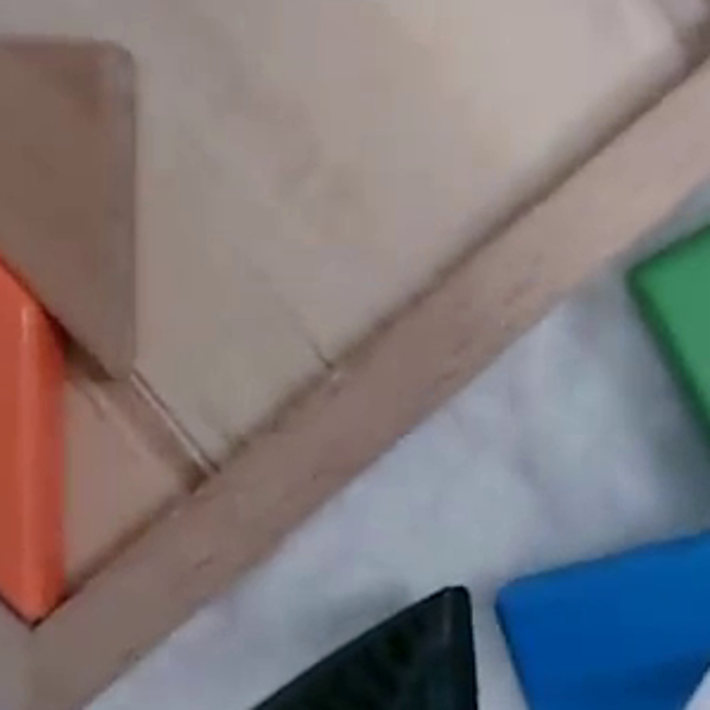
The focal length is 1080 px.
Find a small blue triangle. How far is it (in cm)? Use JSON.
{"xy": [625, 670], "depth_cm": 12.3}
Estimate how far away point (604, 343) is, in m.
0.128
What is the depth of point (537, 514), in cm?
13.2
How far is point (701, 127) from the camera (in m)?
0.120
